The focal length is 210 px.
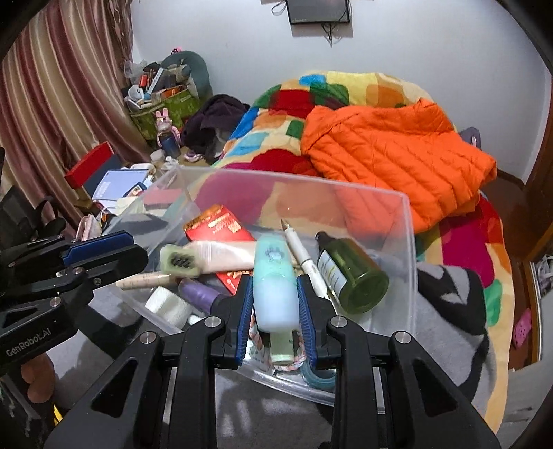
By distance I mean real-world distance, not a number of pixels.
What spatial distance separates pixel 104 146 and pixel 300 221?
1.125 m

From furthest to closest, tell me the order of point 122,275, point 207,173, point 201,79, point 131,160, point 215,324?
point 131,160 → point 201,79 → point 207,173 → point 122,275 → point 215,324

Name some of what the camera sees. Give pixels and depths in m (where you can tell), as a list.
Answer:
- clear plastic bin (408,248)
- light blue bottle (274,279): 0.114 m
- beige tube (221,258): 0.200 m
- curtain (52,103)
- white pen (304,255): 0.185 m
- green bottle (349,273): 0.136 m

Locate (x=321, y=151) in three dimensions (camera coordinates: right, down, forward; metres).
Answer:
(0.109, -0.172, 0.438)

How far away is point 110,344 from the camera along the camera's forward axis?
0.153 meters

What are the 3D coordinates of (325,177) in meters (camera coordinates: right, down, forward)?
(0.104, -0.102, 0.399)

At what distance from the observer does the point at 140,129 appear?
1481 millimetres

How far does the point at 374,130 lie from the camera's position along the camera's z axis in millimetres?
393

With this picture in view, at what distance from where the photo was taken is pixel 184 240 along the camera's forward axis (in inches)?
9.82

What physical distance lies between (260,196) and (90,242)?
0.533ft

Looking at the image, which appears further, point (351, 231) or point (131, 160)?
point (131, 160)

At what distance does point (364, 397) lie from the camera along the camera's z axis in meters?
0.042

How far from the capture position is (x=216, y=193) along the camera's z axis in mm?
240

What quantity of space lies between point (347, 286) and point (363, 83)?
743 millimetres

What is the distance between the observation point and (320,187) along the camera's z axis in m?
0.182

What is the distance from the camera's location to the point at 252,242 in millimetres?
214

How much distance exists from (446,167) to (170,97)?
5.536ft

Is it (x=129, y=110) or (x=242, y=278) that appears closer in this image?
(x=242, y=278)
